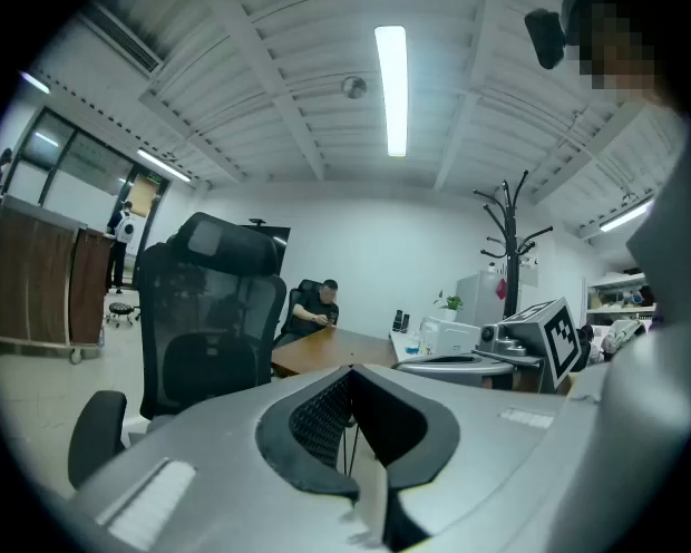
1. Which sits closer to the camera, the surface at [211, 182] or the surface at [333, 275], in this frame?
(a) the surface at [333, 275]
(b) the surface at [211, 182]
a
2. Which sits closer to the camera, the surface at [272, 167] or the surface at [245, 381], in this frame?
(a) the surface at [272, 167]
(b) the surface at [245, 381]
b
3. Which sits closer to the camera, the surface at [498, 285] or the surface at [343, 268], in this frame?
(a) the surface at [343, 268]
(b) the surface at [498, 285]
b
4. What is the distance between the camera and the surface at [459, 192]?
(a) 3.51m
(b) 1.91m
(c) 6.45m
(d) 1.04m
b
5. Between the surface at [272, 167] and the surface at [245, 381], what's the distance?
(a) 5.80m
(b) 3.08m
b
6. I need the actual distance from the surface at [211, 182] to the surface at [343, 268], not the on-screen one.
(a) 1.85m
(b) 3.83m
(c) 16.44m
(d) 7.94m
b
